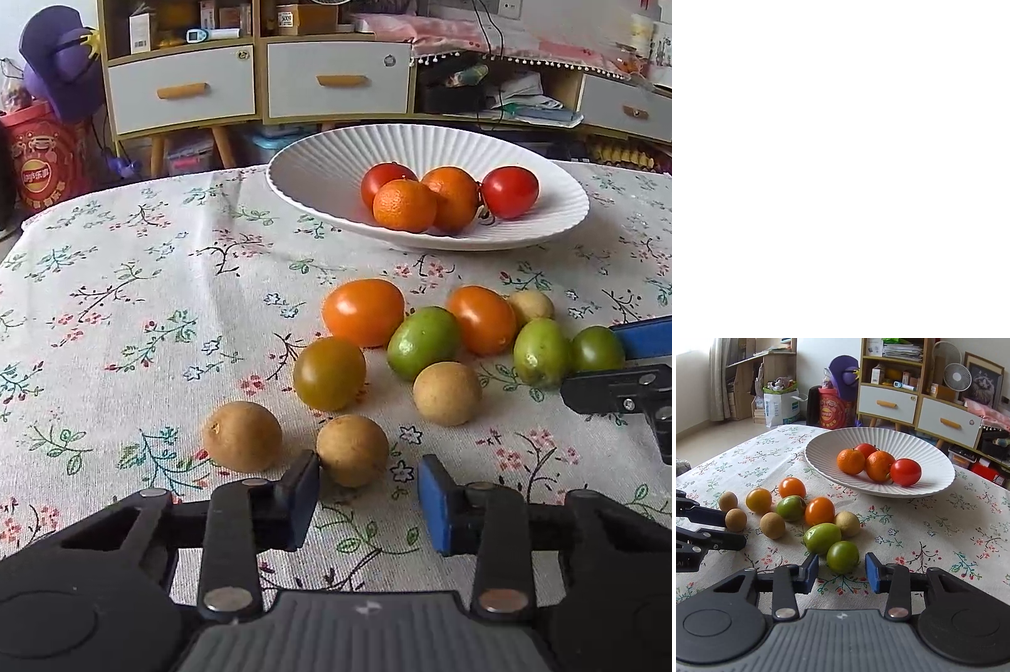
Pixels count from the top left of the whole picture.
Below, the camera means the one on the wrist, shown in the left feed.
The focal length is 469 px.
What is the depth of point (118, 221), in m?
0.316
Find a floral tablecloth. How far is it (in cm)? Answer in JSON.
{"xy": [85, 328], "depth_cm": 22.0}
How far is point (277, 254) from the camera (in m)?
0.268
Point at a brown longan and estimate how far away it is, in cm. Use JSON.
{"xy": [351, 450], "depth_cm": 14.8}
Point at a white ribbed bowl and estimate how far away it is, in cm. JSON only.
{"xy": [319, 177], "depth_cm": 30.1}
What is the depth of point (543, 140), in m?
1.238
